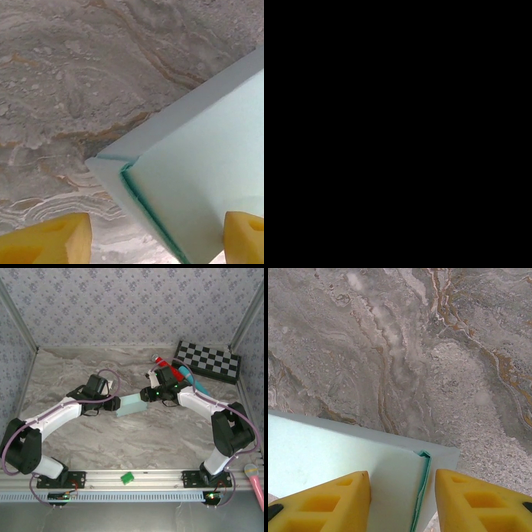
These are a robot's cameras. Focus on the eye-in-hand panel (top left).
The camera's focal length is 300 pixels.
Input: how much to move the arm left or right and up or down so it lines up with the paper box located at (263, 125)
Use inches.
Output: 1.5in right / 0.9in up
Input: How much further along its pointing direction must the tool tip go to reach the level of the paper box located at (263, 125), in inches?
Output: 1.2in
